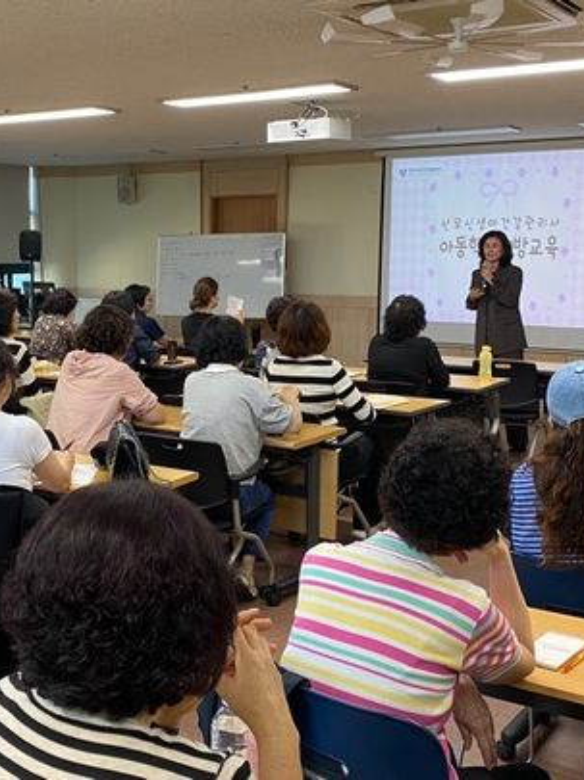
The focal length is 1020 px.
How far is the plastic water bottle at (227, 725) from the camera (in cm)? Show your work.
Edges: (224, 701), (224, 752)
True size ≈ 9.1 cm
Size in pixels = 752 − 701 = 51 px
Distance = focal length × true size ÷ size in pixels = 1020 × 9.1 ÷ 51 = 182.0 cm
